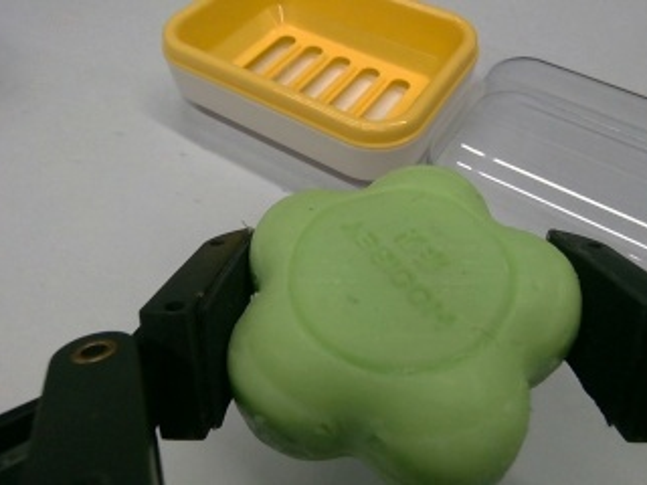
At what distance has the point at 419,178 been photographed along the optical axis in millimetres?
85

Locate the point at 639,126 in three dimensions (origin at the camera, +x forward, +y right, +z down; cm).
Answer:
(20.4, 15.7, -5.8)

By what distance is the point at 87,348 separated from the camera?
0.226 feet

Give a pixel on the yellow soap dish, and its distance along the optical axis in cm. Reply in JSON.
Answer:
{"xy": [324, 69], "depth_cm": 22.9}

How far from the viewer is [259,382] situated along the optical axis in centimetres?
6.8

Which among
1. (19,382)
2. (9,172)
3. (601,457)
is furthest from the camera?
(9,172)

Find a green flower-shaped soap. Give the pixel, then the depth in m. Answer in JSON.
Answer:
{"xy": [403, 324], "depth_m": 0.066}

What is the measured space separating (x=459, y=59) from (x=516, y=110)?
5.1 centimetres

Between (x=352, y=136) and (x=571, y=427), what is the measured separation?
127 millimetres

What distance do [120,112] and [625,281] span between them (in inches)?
9.13

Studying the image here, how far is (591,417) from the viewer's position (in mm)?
138

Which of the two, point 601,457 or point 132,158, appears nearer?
point 601,457

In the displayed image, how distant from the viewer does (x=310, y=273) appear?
0.074 meters

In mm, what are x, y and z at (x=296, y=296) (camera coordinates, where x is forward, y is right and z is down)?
(71, -4, 9)

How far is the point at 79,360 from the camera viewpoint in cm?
6.6

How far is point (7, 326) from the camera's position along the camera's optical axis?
0.553ft

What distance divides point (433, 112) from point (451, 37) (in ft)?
0.172

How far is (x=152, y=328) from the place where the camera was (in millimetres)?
69

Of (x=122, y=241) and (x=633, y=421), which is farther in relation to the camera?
(x=122, y=241)
